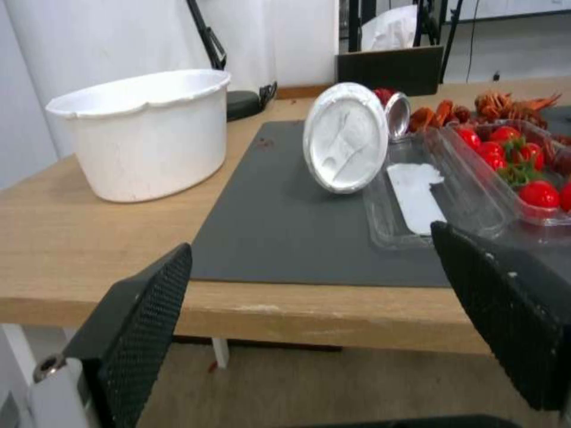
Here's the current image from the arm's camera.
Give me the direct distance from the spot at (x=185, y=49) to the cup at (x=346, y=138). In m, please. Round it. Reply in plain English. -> 0.66 meters
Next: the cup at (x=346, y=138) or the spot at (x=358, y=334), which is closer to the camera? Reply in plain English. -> The spot at (x=358, y=334), by the look of it.
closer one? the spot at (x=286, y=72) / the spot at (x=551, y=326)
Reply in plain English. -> That's the spot at (x=551, y=326).
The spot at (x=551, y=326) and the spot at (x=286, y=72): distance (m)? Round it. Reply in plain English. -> Roughly 0.74 meters.
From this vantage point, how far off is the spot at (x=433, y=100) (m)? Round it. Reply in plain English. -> Roughly 0.62 meters from the viewpoint.
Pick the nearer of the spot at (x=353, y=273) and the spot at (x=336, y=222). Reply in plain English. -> The spot at (x=353, y=273) is closer.
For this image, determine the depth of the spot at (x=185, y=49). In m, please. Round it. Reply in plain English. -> Around 0.79 meters.
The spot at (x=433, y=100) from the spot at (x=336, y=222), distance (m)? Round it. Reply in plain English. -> roughly 0.47 meters
